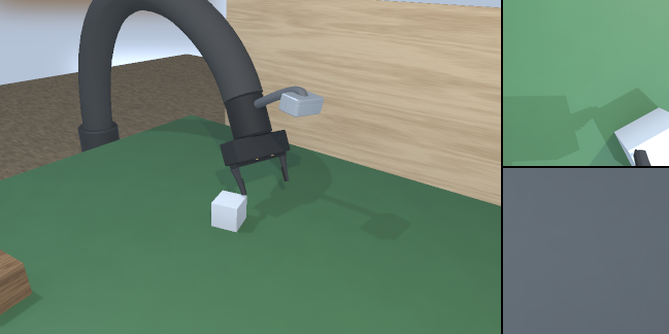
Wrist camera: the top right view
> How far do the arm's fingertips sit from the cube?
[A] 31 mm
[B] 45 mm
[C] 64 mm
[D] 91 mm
C
